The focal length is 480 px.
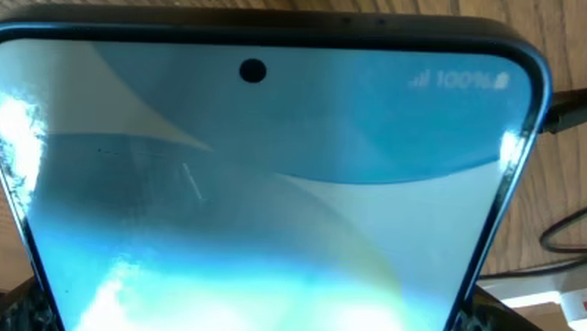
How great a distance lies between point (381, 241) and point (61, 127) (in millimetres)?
51

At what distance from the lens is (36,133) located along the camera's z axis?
6.6 centimetres

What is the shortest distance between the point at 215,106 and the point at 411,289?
4.6 cm

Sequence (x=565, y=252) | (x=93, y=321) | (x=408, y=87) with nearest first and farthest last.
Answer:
(x=408, y=87)
(x=93, y=321)
(x=565, y=252)

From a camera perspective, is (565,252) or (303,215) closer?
(303,215)

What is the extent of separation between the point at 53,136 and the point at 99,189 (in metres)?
0.01

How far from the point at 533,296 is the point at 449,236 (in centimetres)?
44.1

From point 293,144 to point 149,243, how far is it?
0.03 metres

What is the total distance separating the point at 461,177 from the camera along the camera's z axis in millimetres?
70

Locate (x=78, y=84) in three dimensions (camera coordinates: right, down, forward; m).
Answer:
(-0.029, -0.011, 0.061)

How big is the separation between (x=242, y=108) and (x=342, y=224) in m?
0.03

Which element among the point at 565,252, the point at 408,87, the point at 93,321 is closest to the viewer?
the point at 408,87

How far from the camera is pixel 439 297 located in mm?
84

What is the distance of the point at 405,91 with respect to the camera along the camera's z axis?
2.44 inches

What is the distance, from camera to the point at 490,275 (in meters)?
0.47

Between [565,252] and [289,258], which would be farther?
[565,252]

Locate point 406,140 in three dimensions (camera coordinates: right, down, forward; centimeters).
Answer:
(1.5, -0.3, 6.6)

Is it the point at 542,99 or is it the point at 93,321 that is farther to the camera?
the point at 93,321

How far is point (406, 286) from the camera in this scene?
8.2cm

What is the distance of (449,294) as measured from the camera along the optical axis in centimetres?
8.4

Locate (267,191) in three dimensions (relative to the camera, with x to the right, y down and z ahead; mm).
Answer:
(-4, 4, 71)

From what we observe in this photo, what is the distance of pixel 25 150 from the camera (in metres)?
0.07

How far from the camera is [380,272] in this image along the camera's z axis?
8.1 centimetres
